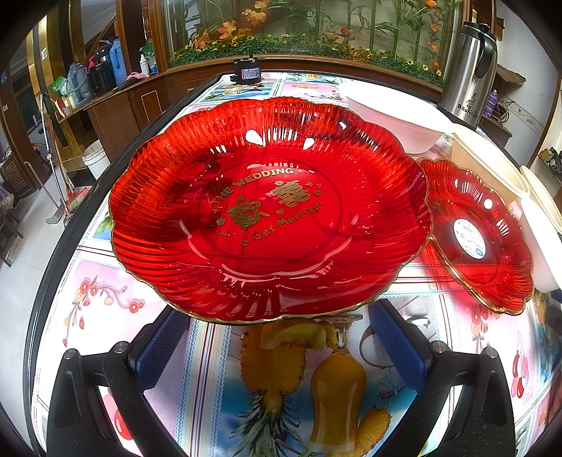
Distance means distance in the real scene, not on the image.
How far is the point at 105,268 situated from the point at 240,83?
440 mm

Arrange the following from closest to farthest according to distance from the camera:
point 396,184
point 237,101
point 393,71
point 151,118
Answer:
point 396,184, point 237,101, point 393,71, point 151,118

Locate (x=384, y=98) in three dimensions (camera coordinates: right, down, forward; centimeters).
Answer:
(15.0, -20.0, 23.8)

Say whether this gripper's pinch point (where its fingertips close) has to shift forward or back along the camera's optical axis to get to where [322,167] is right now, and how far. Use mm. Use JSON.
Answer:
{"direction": "forward", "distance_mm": 48}

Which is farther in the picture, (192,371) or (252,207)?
(252,207)

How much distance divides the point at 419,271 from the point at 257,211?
12.3cm

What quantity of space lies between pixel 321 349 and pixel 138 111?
1.467m

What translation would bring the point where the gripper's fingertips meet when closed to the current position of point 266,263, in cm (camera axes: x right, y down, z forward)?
(-0.8, -1.9, -0.1)

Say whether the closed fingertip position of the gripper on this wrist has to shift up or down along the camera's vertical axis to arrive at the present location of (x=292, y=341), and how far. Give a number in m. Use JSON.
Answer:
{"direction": "down", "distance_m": 0.019}

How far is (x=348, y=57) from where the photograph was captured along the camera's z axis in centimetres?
83.5

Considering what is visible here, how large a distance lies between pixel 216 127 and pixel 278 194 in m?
0.091

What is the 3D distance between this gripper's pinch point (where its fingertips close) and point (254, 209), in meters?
0.063

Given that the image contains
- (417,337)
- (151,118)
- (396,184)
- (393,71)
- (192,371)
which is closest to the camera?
(417,337)

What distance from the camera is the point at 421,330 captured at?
0.101 meters

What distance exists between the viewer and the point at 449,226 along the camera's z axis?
14.9 centimetres

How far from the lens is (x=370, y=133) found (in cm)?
15.5

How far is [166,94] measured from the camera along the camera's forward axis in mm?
977

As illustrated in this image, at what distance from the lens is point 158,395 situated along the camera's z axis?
7.9cm

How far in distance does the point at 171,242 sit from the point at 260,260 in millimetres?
59

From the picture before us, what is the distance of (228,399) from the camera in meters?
0.083

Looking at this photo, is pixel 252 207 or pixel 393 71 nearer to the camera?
pixel 252 207

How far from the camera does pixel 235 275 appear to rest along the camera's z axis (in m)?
0.123

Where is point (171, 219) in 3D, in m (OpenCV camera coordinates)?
(-0.077, -0.012, 0.139)

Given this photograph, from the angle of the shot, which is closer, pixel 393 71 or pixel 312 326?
pixel 312 326

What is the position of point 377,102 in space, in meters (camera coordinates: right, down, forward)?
(0.137, -0.191, 0.242)

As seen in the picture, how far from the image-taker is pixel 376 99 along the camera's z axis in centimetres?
24.0

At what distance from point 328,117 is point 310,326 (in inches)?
6.76
